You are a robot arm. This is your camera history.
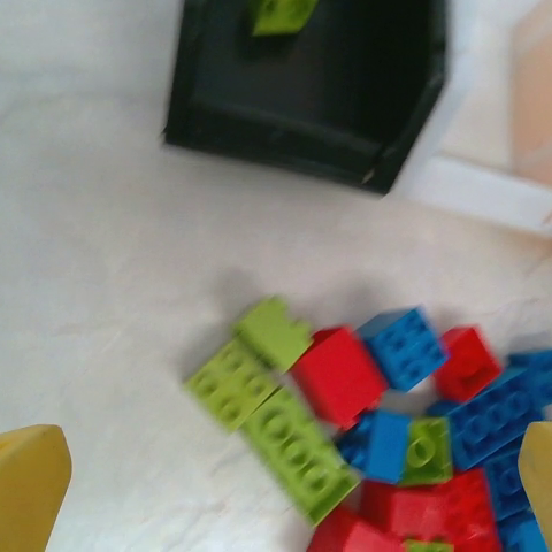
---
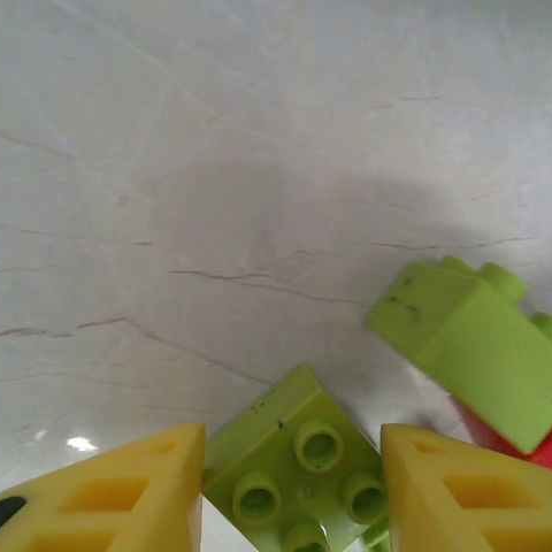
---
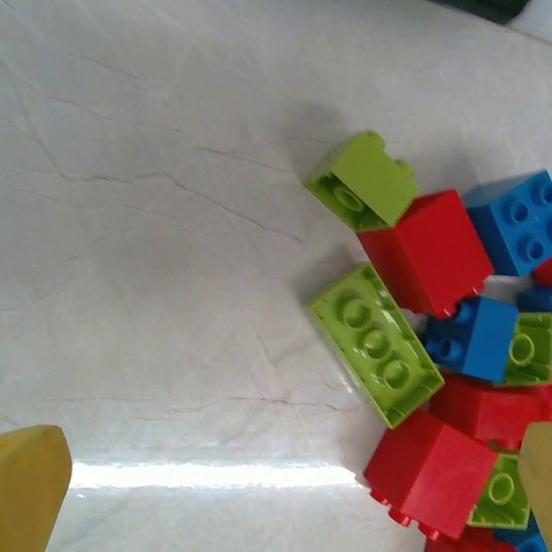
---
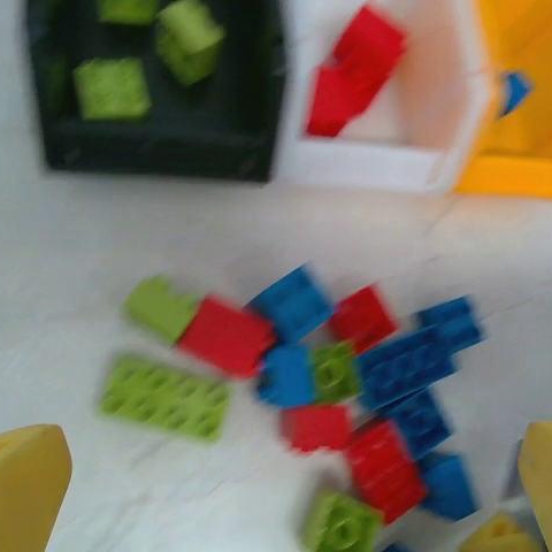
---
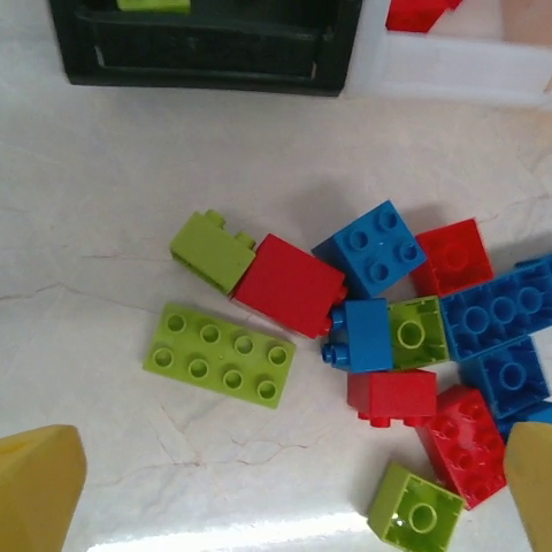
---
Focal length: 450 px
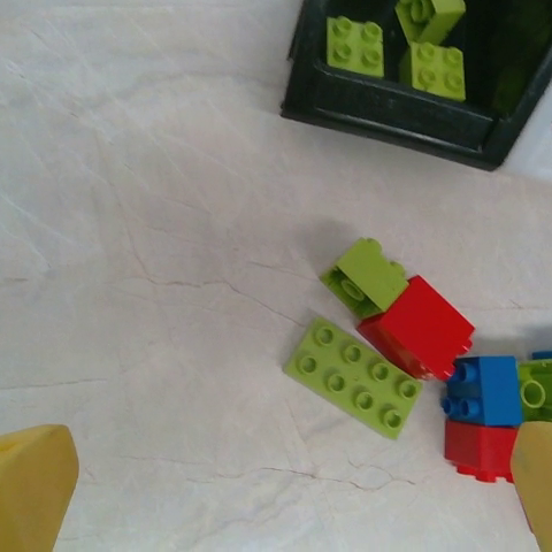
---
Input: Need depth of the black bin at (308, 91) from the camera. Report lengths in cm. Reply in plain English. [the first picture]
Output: 26.9 cm.
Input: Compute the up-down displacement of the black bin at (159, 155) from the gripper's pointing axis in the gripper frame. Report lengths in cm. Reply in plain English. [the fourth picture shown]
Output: Estimate: 2.6 cm up.
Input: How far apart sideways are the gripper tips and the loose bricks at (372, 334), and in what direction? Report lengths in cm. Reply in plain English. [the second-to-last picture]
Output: Close to 3.5 cm right.
